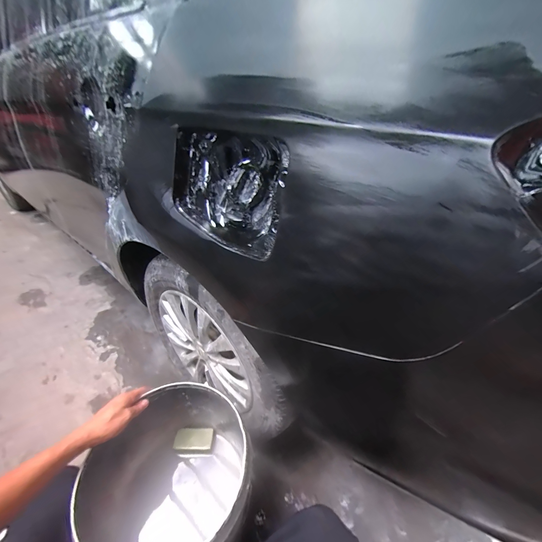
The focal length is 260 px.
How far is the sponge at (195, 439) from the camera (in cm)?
66.9
